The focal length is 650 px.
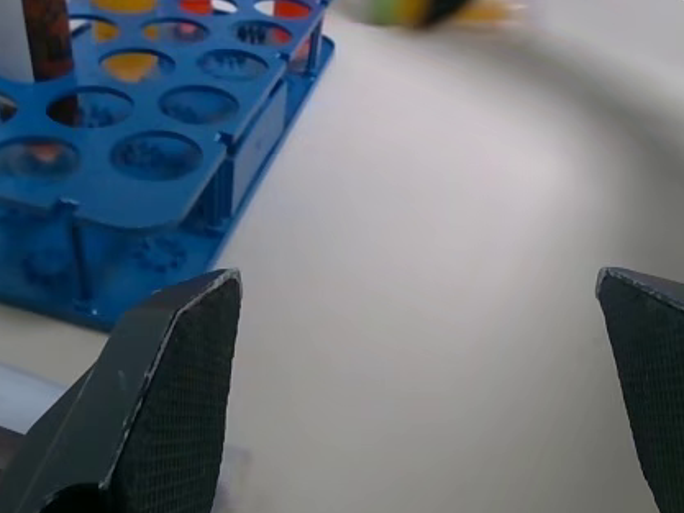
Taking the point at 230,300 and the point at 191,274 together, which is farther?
the point at 191,274

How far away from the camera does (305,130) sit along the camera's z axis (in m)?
0.322

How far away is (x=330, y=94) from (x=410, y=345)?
176 millimetres

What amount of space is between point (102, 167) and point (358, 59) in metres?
0.216

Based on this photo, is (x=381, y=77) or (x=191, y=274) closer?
(x=191, y=274)

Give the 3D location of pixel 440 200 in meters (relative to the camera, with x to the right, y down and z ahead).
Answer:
(0.044, -0.025, 0.291)

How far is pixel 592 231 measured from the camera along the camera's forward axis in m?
0.289

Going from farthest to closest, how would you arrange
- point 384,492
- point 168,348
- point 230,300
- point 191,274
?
point 191,274
point 384,492
point 230,300
point 168,348

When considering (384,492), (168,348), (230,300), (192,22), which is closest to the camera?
(168,348)

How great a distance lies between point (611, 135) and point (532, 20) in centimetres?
15.5

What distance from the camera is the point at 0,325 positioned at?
0.687 feet

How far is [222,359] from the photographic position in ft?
0.310

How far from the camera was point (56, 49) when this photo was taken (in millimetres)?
231

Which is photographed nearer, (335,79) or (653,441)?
(653,441)

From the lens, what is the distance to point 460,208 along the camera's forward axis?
0.287 metres

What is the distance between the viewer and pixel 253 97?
0.247 meters

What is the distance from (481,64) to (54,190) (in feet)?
0.934

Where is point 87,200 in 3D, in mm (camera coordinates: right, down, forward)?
(-75, -17, 194)

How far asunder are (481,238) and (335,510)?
0.453 feet

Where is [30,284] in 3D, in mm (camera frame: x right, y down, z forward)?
(-103, 9, 218)

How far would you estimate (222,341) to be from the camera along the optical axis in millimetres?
95

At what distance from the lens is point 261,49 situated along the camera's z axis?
0.915 ft

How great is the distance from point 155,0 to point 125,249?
0.435 ft
